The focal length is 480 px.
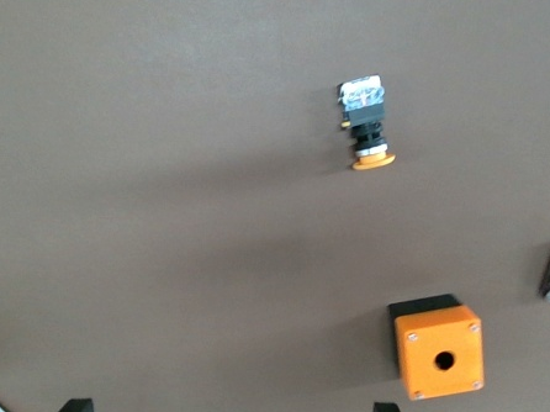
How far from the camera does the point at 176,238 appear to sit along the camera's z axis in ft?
1.570

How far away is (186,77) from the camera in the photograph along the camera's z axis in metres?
0.445

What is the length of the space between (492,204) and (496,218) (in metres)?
0.017

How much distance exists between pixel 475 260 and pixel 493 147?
0.117 meters

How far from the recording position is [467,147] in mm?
470

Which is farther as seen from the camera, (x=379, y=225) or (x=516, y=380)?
(x=516, y=380)

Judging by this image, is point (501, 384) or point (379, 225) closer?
point (379, 225)

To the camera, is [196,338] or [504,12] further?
[196,338]

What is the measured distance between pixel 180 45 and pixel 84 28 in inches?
3.37

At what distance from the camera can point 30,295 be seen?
0.486 meters

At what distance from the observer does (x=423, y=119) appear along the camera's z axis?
0.462 m

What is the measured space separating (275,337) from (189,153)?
214 mm

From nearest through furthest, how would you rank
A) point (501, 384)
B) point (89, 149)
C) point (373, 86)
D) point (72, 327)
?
1. point (373, 86)
2. point (89, 149)
3. point (72, 327)
4. point (501, 384)

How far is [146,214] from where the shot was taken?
1.548ft

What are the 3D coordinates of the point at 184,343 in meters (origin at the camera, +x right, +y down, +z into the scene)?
(-0.098, 0.149, 0.505)

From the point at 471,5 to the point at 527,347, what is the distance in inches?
14.28

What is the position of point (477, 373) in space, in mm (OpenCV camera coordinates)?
(199, 164, 457)

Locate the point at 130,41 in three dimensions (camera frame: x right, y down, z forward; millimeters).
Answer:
(-130, -147, 436)

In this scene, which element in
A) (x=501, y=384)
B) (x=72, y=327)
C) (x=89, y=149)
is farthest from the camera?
(x=501, y=384)

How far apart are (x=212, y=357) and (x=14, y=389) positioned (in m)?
0.225

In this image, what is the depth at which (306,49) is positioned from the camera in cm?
44.4

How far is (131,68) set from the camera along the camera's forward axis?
44.1 cm

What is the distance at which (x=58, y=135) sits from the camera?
45.1cm
